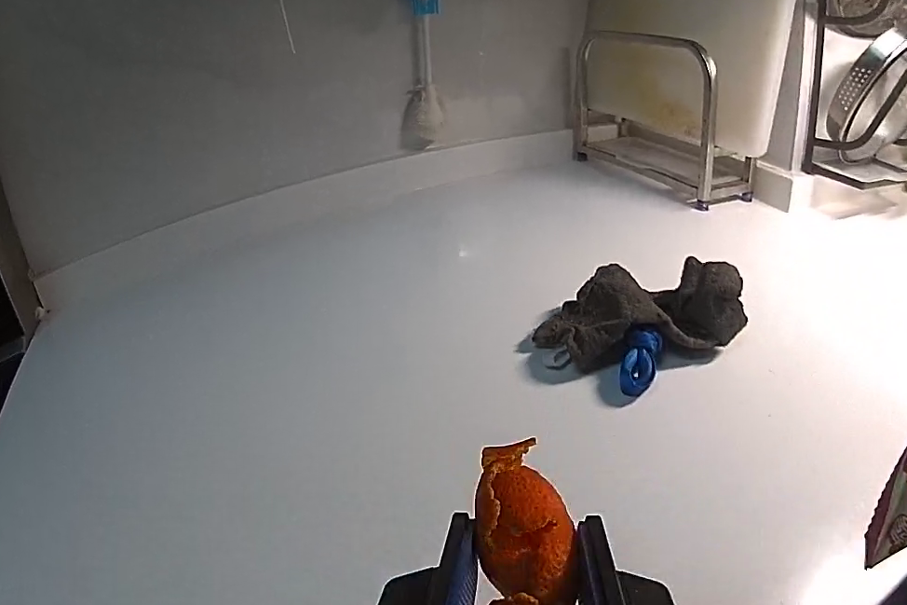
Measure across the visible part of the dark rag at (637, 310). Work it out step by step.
Real size ≈ 12.2 cm
Opposite edges: (538, 328), (740, 293)
Size in the image = √((740 - 538)² + (328 - 293)²) = 205 px
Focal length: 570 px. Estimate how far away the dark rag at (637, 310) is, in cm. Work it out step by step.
Depth = focal length × real size / size in the image = 570 × 12.2 / 205 = 33.9 cm
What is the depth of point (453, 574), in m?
0.095
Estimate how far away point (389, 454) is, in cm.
27.6
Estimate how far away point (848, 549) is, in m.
0.217
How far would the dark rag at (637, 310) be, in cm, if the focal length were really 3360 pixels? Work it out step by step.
Depth = focal length × real size / size in the image = 3360 × 12.2 / 205 = 200.0 cm
